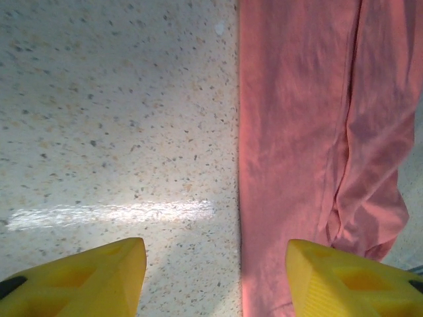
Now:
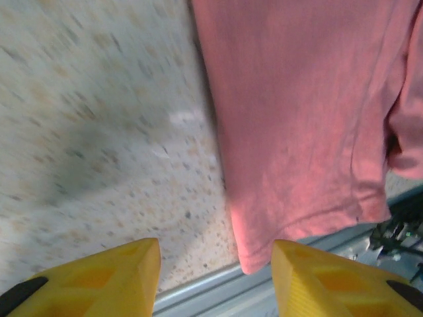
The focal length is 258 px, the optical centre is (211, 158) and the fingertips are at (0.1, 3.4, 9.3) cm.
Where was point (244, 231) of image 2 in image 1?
[249, 307]
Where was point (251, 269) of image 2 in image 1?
out of view
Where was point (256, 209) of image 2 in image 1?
[257, 293]
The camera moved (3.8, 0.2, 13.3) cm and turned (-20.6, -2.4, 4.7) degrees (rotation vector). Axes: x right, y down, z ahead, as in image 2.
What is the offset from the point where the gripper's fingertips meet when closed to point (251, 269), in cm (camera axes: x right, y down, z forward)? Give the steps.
Match in image 1: out of view, so can't triangulate
Depth ≈ 18.4 cm
Right of the camera = (x - centre x) · depth / focal length = (251 - 211) · 18.4 / 258 = 2.9 cm
Down from the camera = (y - centre y) · depth / focal length = (269 - 158) · 18.4 / 258 = 7.9 cm
From the fingertips = (right, down, depth) - fingertips = (2.9, 7.9, 18.4) - (0.1, 3.4, 9.3) = (2.8, 4.5, 9.1) cm
If I closed now, would that point be between the fingertips? no
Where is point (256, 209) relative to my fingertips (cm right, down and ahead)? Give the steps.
Match in image 1: (257, 293)
Lens distortion: small, but the parallax is too slight for a reliable depth
Depth ≈ 16.3 cm
Right of the camera = (x - centre x) · depth / focal length = (256 - 211) · 16.3 / 258 = 2.8 cm
Down from the camera = (y - centre y) · depth / focal length = (209 - 158) · 16.3 / 258 = 3.2 cm
From the fingertips = (right, down, depth) - fingertips = (2.8, 3.2, 16.3) - (0.1, 3.4, 9.3) = (2.7, -0.2, 7.0) cm
If I closed now, would that point be between the fingertips? no
